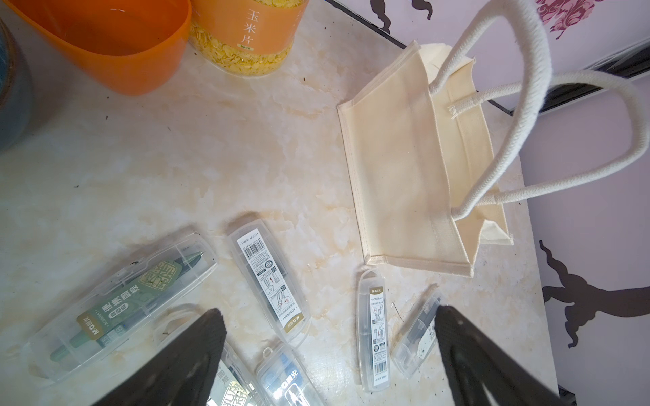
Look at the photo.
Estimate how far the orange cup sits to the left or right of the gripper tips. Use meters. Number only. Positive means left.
0.214
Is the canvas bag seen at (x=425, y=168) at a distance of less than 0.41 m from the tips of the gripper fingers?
yes
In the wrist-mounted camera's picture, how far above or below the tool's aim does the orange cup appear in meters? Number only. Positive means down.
-0.116
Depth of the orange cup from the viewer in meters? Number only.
0.237
